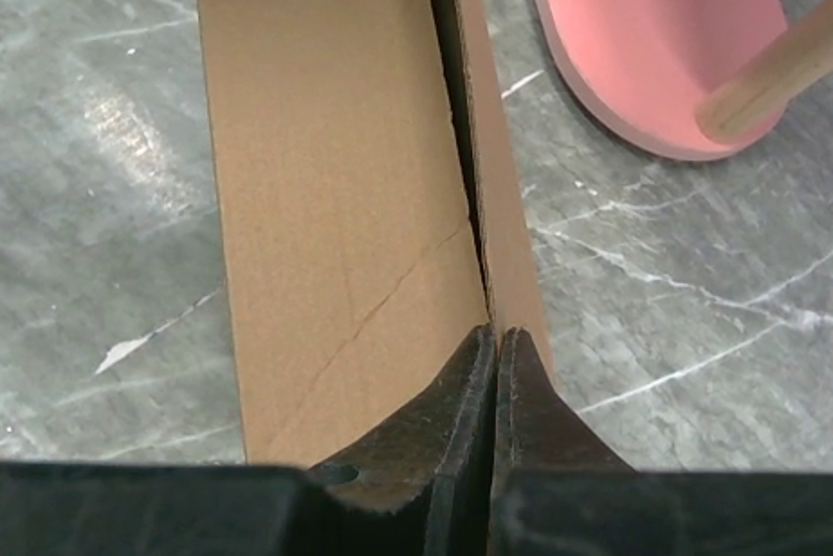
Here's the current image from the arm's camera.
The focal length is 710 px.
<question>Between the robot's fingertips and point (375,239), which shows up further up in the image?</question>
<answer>Point (375,239)</answer>
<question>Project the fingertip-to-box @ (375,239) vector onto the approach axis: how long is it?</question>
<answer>About 1.4 inches</answer>
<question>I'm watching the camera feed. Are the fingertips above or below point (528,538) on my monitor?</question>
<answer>Above</answer>
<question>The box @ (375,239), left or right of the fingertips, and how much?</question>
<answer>Left by 1.3 inches</answer>
